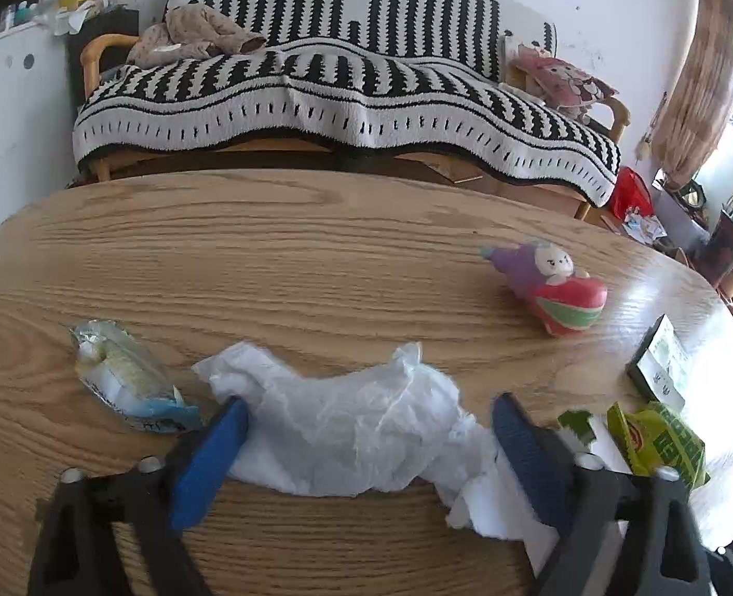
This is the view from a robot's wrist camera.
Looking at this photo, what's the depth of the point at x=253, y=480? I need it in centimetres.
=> 9.9
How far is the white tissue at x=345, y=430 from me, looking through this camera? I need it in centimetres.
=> 9.6
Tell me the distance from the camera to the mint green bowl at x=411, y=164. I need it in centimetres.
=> no mint green bowl in this image
